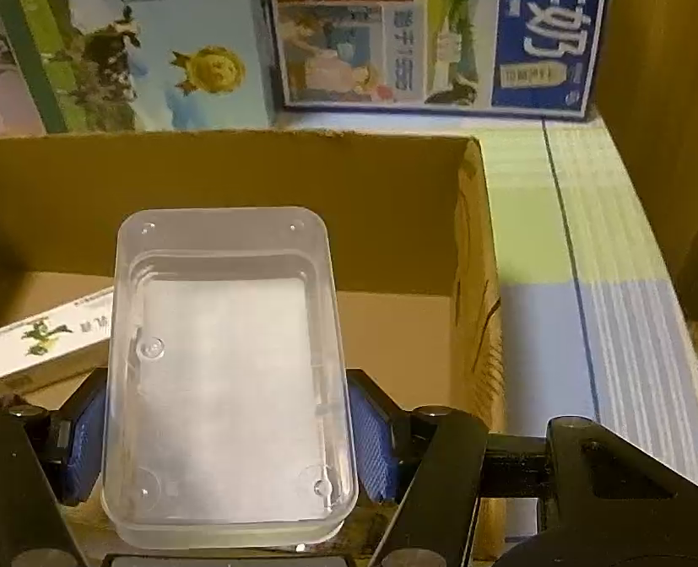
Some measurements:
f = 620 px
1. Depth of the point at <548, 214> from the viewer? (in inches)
~18.1 inches.
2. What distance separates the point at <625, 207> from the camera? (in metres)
~0.465 metres.
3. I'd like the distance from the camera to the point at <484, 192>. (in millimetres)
~287 millimetres.
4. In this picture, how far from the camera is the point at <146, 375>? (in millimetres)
~123 millimetres.
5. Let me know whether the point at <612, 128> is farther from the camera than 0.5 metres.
Yes.
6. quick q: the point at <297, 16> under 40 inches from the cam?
Yes.
